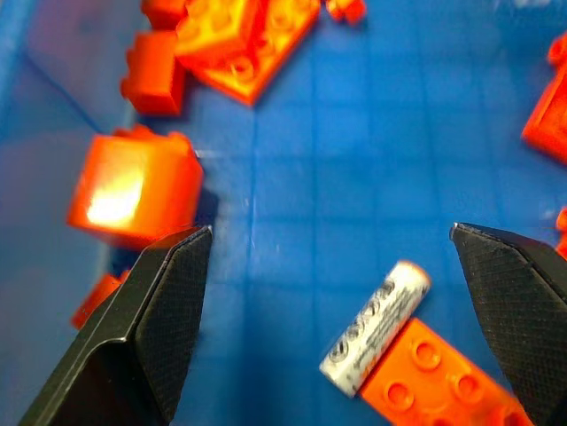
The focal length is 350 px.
Which one is closer up, the spot at pixel (546, 107) or the spot at pixel (401, 43)? the spot at pixel (546, 107)
Which is closest to the camera between the spot at pixel (275, 39) and the spot at pixel (268, 406)? the spot at pixel (268, 406)
What distance is the spot at pixel (374, 338) from the camera at? 11.1 cm
How far does the spot at pixel (248, 386) lie from the point of view of this shot? 11.7 cm
Depth reading at the spot at pixel (89, 225)? 10.3 cm
what's the real distance the spot at pixel (546, 107) to the spot at pixel (374, 338) 12.0 cm
